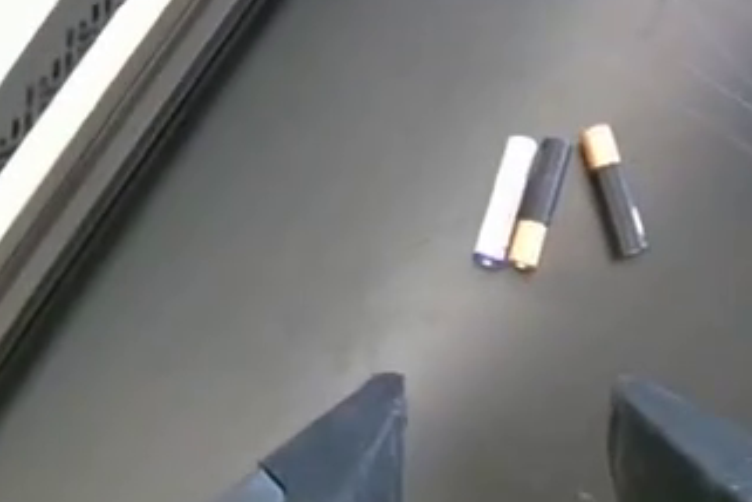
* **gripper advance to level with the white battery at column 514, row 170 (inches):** 6.2
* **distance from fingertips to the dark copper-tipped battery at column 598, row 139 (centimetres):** 16.2
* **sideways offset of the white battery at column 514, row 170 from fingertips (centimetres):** 1.4 right
